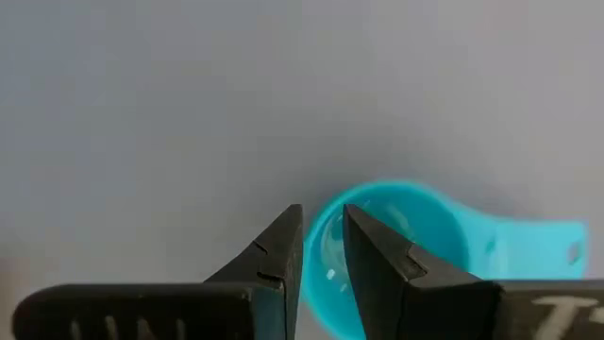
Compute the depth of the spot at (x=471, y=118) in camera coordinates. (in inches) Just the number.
7
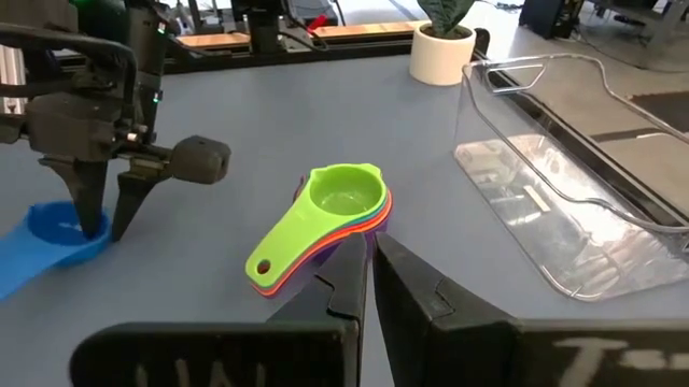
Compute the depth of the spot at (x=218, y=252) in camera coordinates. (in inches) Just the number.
13
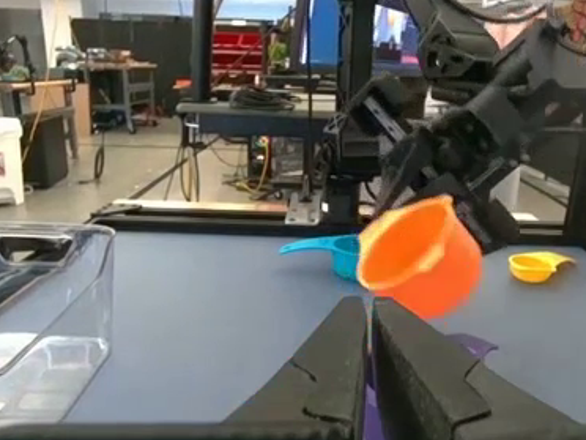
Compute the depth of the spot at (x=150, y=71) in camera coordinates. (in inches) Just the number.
213
